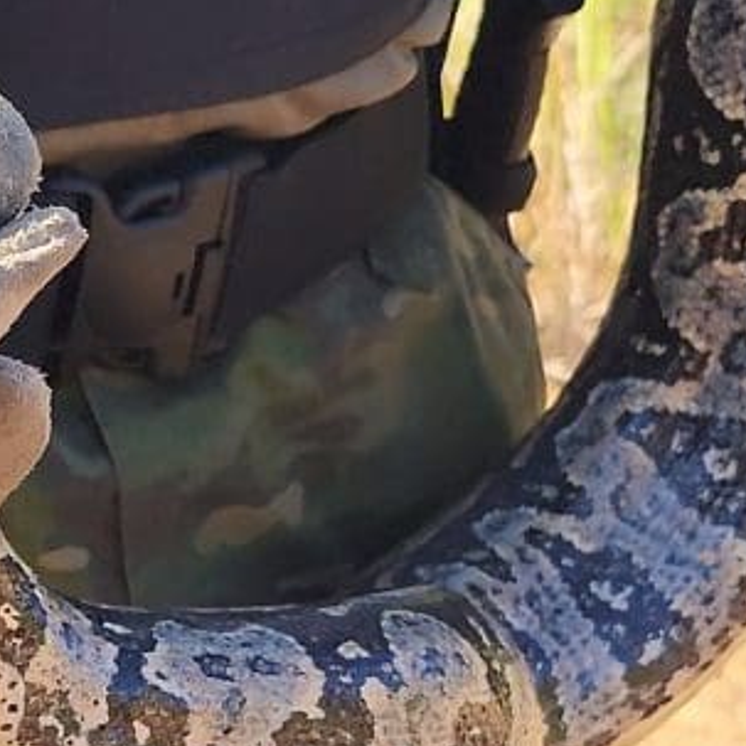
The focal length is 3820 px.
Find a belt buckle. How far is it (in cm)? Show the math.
Location: (158, 254)
Edge pixels: (114, 353), (203, 144)
Size in pixels = √((203 - 114)² + (353 - 144)²) = 227 px
Actual size ≈ 7.5 cm
Distance from the camera = focal length × actual size / size in pixels = 3820 × 7.5 / 227 = 126.2 cm
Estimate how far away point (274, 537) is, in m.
1.349
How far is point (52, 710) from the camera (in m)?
1.136
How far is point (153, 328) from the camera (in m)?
1.279
